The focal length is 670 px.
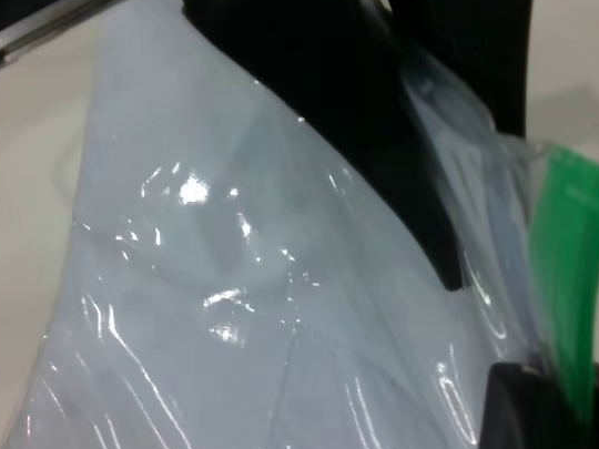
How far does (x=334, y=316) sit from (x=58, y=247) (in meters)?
0.131

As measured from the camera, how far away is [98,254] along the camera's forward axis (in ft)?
0.974

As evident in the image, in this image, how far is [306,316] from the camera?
0.870 feet

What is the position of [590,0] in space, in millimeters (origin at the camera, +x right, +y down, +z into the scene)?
(115, -89, 275)

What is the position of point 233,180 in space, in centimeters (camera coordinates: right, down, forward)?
(-2.9, -1.9, 29.2)

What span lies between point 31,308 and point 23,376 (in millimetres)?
29

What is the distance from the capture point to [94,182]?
30.9cm

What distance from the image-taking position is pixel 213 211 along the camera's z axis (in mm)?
289

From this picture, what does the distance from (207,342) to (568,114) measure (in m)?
0.165

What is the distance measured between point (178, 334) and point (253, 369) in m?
0.036

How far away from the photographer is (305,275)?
0.887 ft

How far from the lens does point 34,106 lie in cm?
32.6

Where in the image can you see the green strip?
(574,265)

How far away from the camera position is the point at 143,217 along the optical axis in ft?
0.977

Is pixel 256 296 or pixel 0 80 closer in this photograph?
pixel 256 296

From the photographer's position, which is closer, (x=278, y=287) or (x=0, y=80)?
(x=278, y=287)

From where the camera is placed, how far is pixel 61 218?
1.004ft
